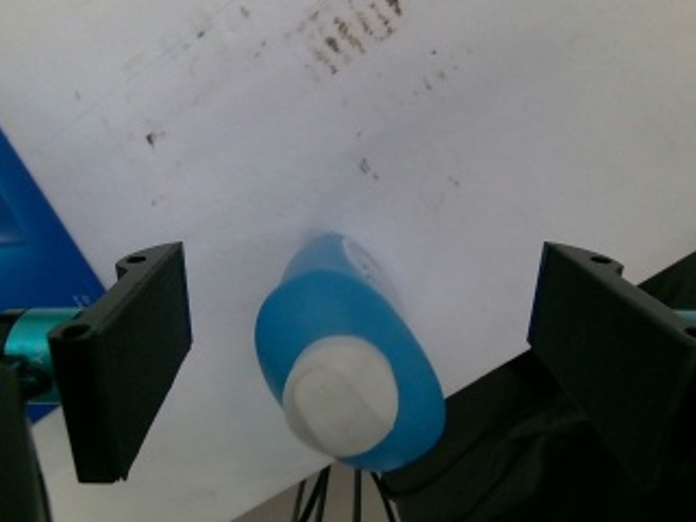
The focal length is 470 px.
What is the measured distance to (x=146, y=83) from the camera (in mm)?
308

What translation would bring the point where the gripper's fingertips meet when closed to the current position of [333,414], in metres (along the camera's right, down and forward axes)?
(-0.007, 0.034, 0.014)

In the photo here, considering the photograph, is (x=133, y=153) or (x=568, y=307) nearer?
(x=568, y=307)

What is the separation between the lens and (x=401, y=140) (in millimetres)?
311

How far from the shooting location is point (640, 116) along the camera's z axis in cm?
30.9

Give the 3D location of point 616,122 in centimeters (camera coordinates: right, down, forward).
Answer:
(17.1, -8.8, 31.0)

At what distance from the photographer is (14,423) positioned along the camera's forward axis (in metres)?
0.054

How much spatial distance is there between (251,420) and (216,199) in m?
0.160

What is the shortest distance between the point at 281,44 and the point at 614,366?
287mm

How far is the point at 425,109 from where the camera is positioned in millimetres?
309

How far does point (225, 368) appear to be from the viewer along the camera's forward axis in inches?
13.02

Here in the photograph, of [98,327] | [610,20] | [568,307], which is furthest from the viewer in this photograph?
[610,20]

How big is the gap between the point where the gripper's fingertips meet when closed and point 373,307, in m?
0.045

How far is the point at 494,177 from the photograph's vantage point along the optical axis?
31.4 centimetres

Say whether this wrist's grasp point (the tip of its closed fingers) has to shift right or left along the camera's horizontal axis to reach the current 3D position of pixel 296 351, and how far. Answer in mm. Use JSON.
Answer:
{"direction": "left", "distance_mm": 19}

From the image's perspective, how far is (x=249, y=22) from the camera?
0.303m

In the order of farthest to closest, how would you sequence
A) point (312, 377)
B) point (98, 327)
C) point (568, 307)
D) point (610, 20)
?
1. point (610, 20)
2. point (312, 377)
3. point (568, 307)
4. point (98, 327)

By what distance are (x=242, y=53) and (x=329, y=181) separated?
101 mm

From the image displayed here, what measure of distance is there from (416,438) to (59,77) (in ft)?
1.058

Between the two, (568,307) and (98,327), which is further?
(568,307)

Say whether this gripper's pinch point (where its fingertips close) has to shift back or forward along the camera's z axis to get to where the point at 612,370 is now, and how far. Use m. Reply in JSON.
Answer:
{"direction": "back", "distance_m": 0.030}

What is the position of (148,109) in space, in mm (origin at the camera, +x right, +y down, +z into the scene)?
(-134, -102, 310)

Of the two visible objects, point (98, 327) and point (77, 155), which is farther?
point (77, 155)

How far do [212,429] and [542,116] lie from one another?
1.021 feet

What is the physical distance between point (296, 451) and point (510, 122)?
0.881 ft

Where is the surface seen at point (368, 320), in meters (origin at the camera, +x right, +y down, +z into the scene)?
(0.006, 0.019, 0.154)

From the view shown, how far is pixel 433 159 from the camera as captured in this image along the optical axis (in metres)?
0.313
